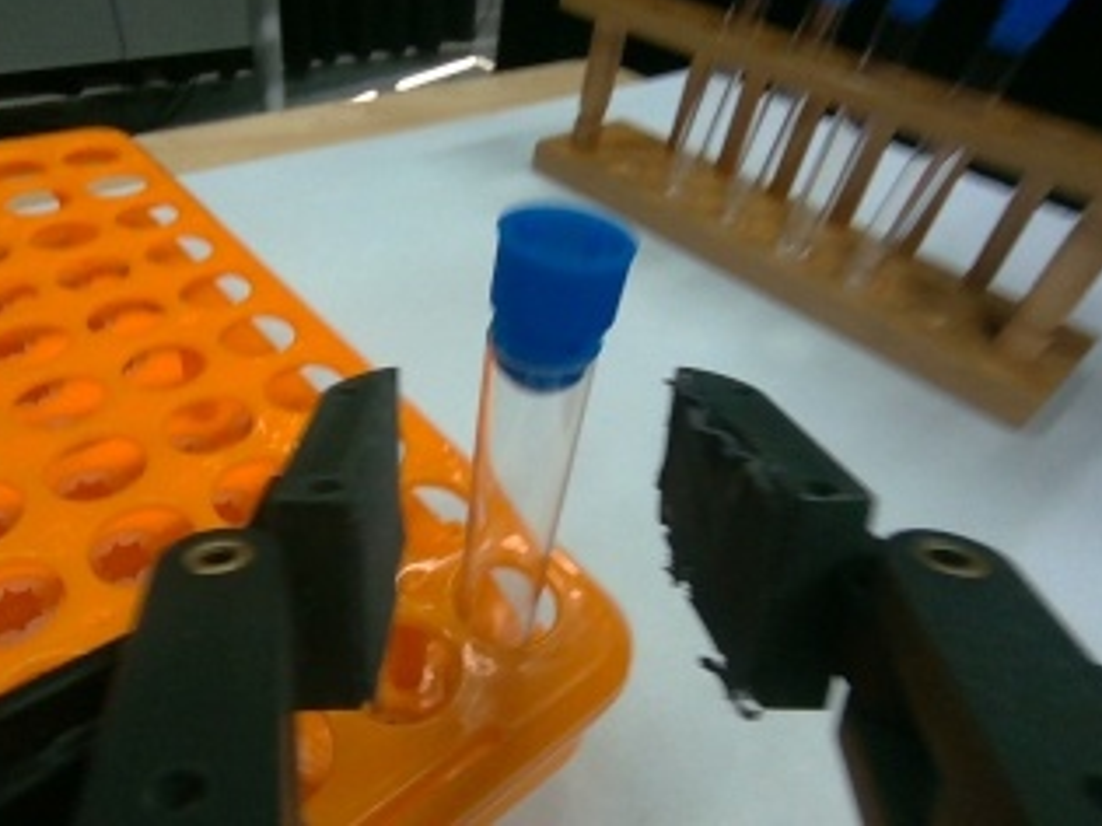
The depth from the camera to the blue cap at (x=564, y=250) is eighty-six millimetres.
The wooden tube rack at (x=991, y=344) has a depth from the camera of two hundred seventy-two millimetres.
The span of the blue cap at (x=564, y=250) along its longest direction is twenty-two millimetres.
